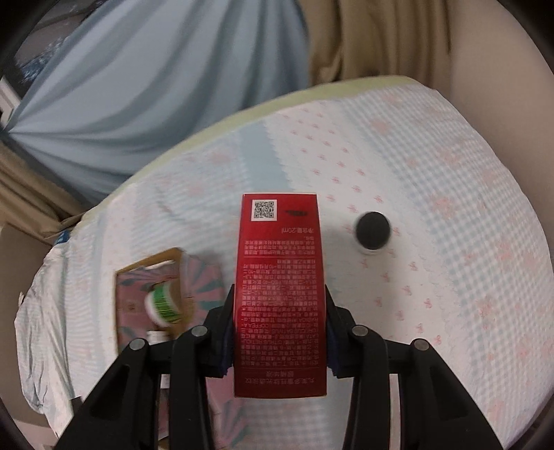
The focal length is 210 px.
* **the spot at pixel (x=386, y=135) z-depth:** 0.358 m
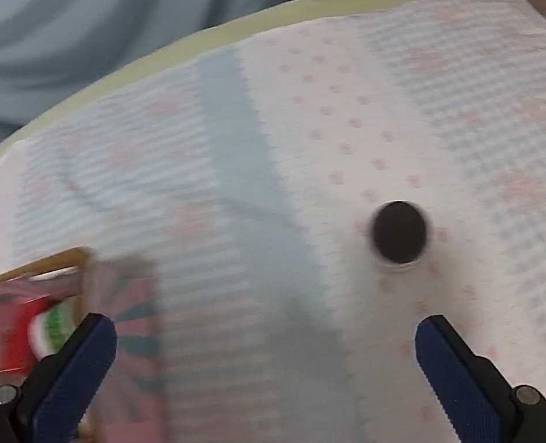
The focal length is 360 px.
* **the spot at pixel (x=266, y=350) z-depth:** 0.304 m
